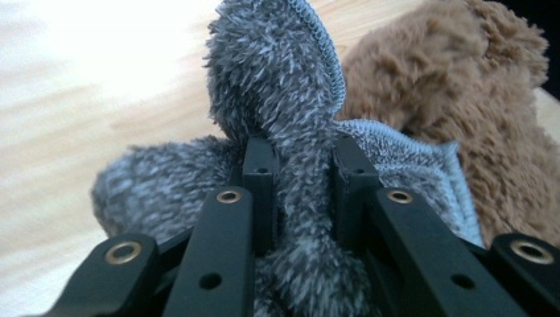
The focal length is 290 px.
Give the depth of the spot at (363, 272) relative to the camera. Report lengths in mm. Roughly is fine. 84 millimeters
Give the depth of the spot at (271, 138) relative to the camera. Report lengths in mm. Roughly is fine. 99 millimeters
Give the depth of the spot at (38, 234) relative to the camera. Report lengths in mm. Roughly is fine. 168 millimeters
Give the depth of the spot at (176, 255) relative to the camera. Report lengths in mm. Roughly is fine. 71 millimeters
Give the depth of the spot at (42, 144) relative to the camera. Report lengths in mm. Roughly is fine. 196 millimeters
